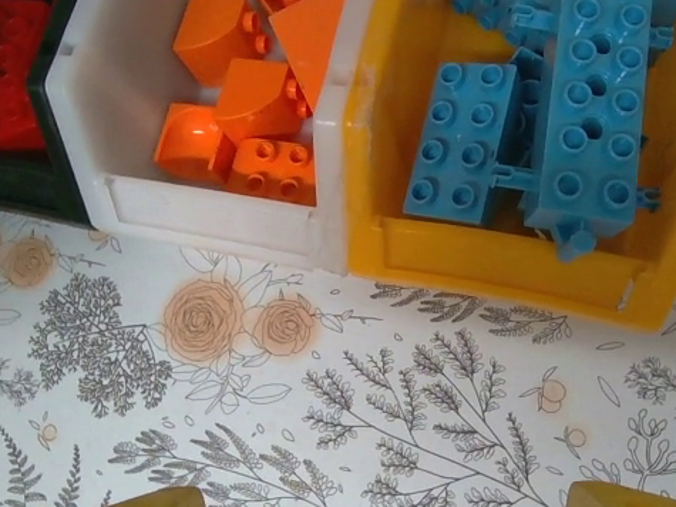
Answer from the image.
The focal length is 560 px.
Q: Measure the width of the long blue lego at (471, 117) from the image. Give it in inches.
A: about 1.3 inches
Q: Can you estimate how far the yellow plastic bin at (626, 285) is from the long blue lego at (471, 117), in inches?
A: about 3.3 inches
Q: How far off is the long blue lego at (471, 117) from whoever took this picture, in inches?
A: about 8.2 inches
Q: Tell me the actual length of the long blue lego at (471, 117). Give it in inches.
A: about 2.4 inches
